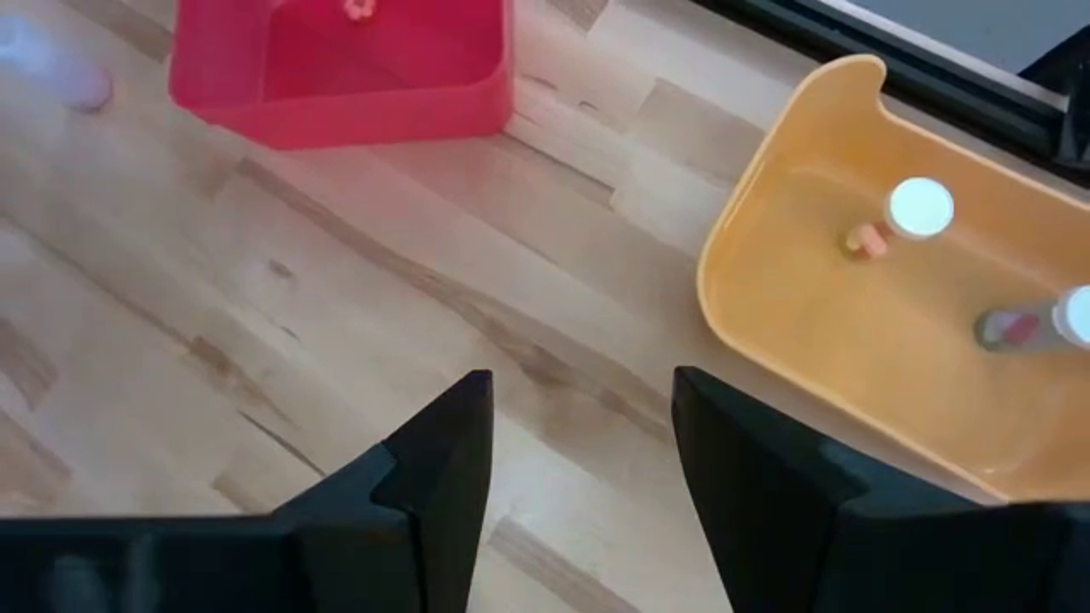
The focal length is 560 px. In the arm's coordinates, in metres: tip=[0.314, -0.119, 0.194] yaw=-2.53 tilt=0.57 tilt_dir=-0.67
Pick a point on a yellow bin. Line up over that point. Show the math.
Yellow bin: pixel (768, 292)
Going straight down, the gripper lands at: (627, 405)
Gap right in the image: about 0.078 m
Gap up in the image: about 0.061 m
Image right, in the arm's axes = (cos(yaw), sin(yaw)) = (cos(-2.53), sin(-2.53)) = (-0.819, -0.574)
Image up, in the arm's axes = (-sin(yaw), cos(yaw)) = (0.574, -0.819)
Move = gap right * image right + gap up * image up = 0.078 * (-0.819, -0.574) + 0.061 * (0.574, -0.819) = (-0.029, -0.095) m
Goal = tip + move = (0.314, -0.119) + (-0.029, -0.095) = (0.285, -0.214) m
Distance to move = sqrt((-0.029)^2 + (-0.095)^2) = 0.099 m
Already lined up (within 0.02 m)? 0.099 >= 0.02, so no
